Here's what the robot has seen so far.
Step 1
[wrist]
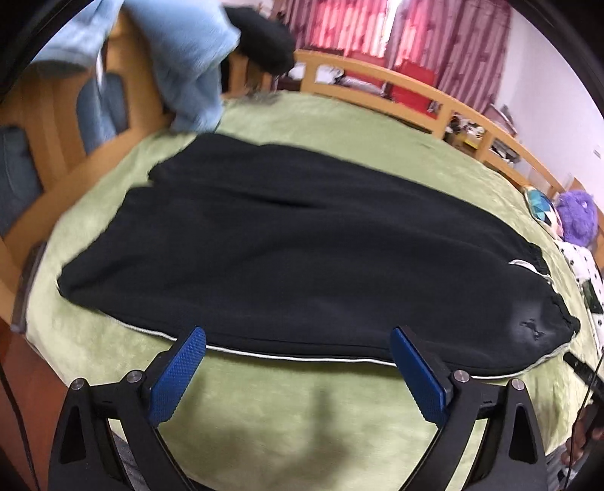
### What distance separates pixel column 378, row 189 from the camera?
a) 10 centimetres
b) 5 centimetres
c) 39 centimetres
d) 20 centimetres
c

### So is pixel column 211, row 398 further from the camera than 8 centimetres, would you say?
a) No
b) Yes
b

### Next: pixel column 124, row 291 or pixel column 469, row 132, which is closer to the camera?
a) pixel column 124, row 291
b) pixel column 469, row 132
a

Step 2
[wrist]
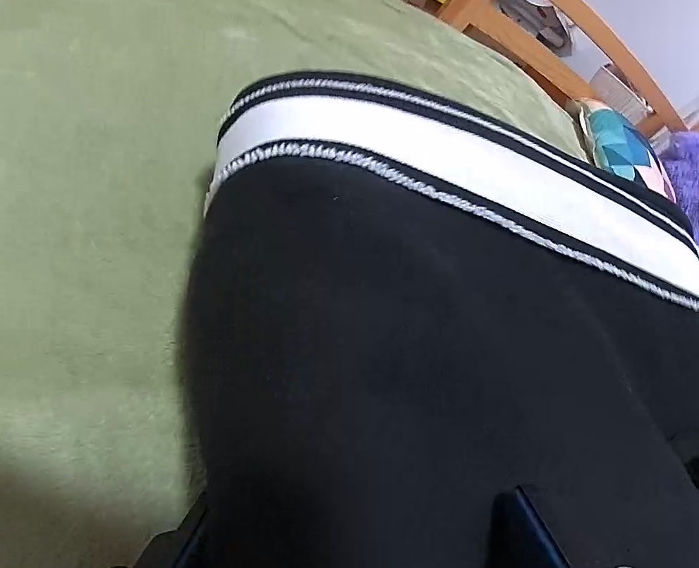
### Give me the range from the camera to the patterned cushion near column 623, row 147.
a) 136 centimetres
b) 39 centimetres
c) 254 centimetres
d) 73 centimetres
d

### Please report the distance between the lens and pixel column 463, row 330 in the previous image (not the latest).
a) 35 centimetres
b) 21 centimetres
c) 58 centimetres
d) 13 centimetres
b

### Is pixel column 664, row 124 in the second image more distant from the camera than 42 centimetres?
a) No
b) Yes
b

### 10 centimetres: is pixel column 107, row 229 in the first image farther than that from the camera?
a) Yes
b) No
a

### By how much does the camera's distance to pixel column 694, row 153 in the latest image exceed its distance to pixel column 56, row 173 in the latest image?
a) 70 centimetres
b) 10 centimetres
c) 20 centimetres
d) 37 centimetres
a

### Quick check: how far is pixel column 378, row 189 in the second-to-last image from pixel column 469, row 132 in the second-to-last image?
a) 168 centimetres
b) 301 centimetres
a

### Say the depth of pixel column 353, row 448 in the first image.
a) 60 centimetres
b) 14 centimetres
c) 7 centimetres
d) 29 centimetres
b

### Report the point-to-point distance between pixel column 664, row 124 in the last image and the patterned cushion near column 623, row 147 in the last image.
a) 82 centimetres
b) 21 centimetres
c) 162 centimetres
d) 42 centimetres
d

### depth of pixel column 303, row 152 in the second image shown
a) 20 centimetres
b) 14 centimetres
b

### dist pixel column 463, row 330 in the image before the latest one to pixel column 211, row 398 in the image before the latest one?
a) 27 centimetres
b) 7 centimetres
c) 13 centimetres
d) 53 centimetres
a

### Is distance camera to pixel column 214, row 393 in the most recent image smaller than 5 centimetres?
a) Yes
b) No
b

